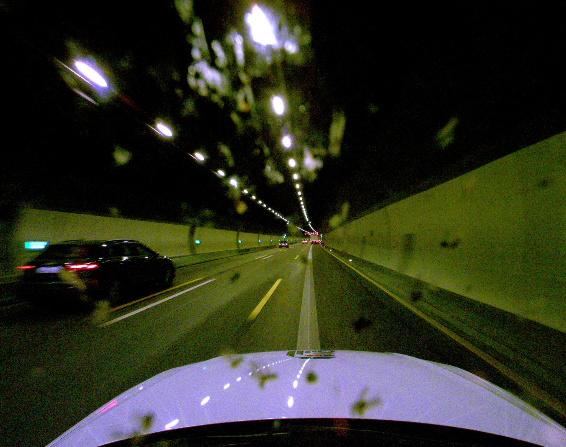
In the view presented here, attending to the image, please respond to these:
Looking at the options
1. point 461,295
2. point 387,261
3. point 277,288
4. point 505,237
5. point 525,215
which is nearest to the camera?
point 525,215

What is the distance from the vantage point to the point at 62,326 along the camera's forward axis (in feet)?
18.4

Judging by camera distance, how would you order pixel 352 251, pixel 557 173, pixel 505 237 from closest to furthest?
1. pixel 557 173
2. pixel 505 237
3. pixel 352 251

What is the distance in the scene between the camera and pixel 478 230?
6.72 meters

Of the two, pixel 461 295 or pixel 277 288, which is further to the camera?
pixel 277 288

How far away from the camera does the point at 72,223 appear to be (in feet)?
55.7

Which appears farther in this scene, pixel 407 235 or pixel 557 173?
pixel 407 235

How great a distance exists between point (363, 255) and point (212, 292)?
14.1 meters

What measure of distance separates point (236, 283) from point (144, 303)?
3.57 m

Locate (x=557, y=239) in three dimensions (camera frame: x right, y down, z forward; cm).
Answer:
(444, 25, 446)

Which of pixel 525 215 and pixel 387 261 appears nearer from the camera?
pixel 525 215

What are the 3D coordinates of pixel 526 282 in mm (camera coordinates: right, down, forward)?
(4345, 1035, 4915)

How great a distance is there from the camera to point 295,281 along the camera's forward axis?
10.8 metres

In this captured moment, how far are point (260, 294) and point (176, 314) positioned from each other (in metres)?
2.59

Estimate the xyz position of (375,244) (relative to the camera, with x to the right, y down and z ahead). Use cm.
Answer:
(567, 126, 1766)

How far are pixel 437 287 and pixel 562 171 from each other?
4.45m

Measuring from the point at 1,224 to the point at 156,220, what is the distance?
12.0 m

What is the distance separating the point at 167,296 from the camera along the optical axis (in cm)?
831

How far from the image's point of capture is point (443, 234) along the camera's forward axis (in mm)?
8536

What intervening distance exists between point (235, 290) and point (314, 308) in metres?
3.31

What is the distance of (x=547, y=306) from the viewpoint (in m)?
4.35

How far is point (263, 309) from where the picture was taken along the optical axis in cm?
669

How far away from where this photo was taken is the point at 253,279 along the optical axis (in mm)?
11453
